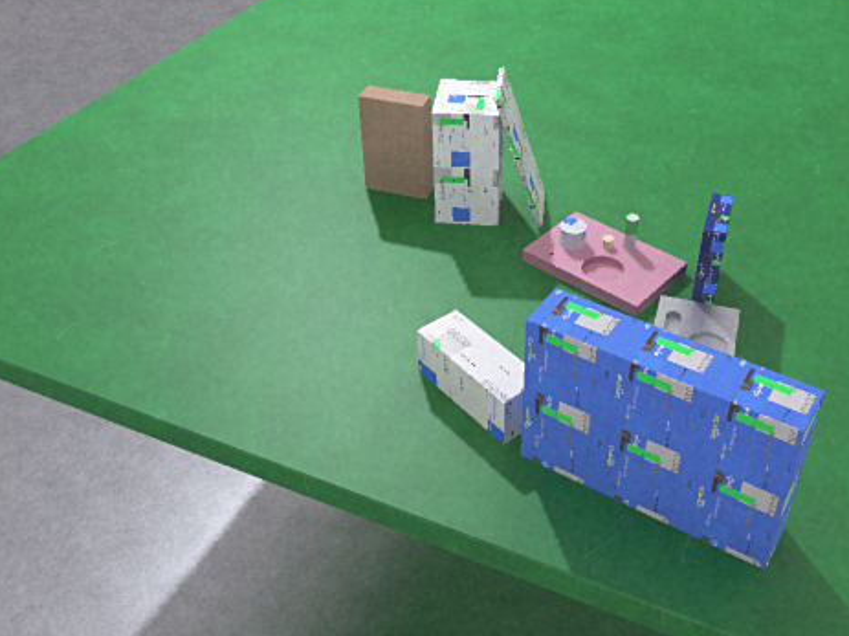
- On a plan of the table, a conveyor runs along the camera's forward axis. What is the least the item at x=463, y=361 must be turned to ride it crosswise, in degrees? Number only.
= 53
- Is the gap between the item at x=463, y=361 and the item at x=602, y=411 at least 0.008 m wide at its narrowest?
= no
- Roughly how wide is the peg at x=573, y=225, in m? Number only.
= 0.029
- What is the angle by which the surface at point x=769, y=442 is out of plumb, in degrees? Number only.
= 0
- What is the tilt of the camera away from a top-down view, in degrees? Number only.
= 50
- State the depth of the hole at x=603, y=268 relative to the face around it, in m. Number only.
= 0.009
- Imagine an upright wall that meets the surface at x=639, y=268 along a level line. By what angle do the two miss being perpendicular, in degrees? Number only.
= 0
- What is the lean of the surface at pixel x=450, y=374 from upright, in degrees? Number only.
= 0
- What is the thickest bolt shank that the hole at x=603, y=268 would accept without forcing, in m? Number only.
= 0.045
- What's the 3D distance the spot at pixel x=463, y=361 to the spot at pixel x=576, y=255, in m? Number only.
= 0.239
